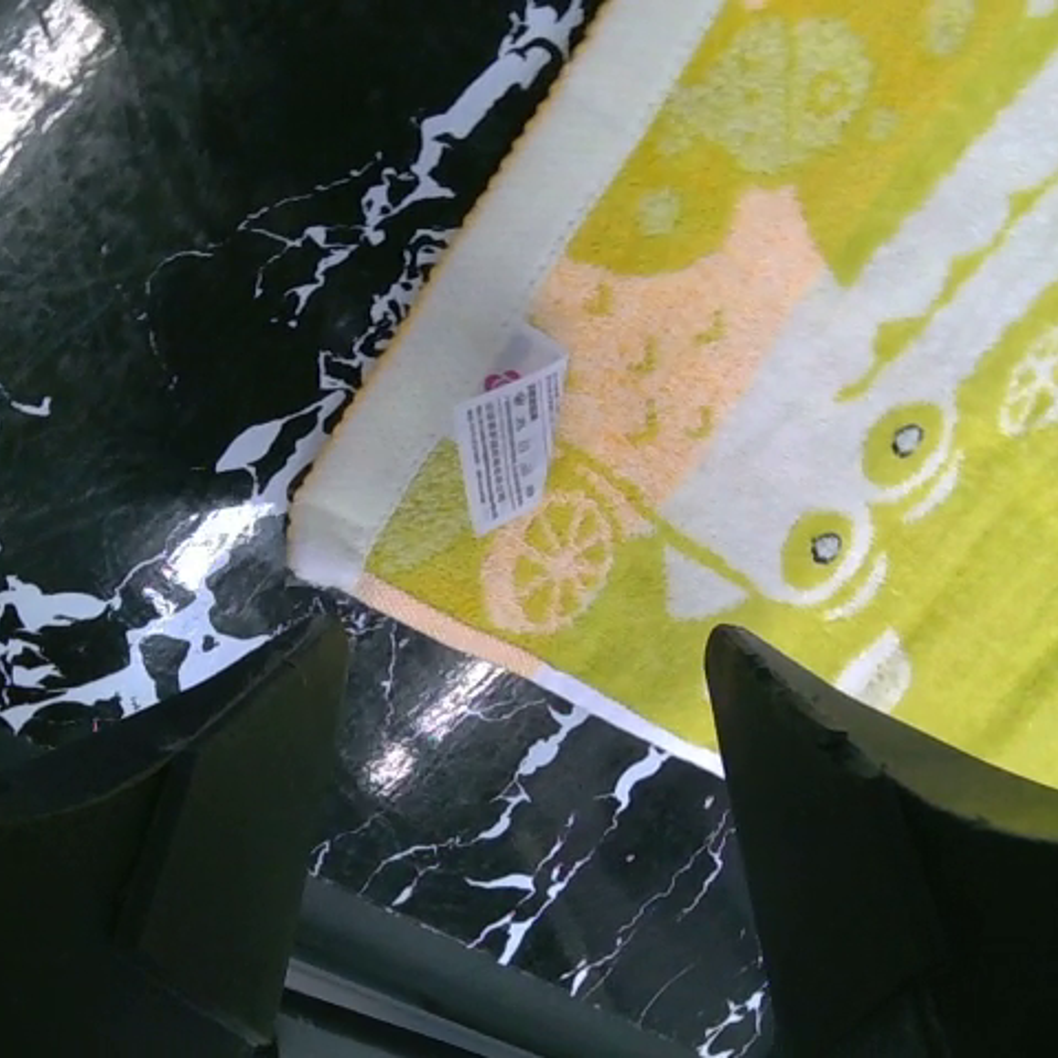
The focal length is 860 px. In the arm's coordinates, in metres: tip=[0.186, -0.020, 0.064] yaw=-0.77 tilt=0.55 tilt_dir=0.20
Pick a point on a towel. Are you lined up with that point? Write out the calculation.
Towel: at (878, 274)
Going straight down, the gripper lands at: (448, 527)
Gap right in the image ~ 0.108 m
Gap up in the image ~ 0.053 m
Image right, in the arm's axes = (cos(yaw), sin(yaw)) = (cos(-0.77), sin(-0.77)) = (0.718, -0.696)
Image up, in the arm's axes = (-sin(yaw), cos(yaw)) = (0.696, 0.718)
Move = gap right * image right + gap up * image up = 0.108 * (0.718, -0.696) + 0.053 * (0.696, 0.718) = (0.114, -0.037) m
Goal = tip + move = (0.186, -0.020) + (0.114, -0.037) = (0.300, -0.057) m
Distance to move = sqrt(0.114**2 + (-0.037)**2) = 0.120 m
Lined up (within 0.02 m)? 0.120 >= 0.02, so no
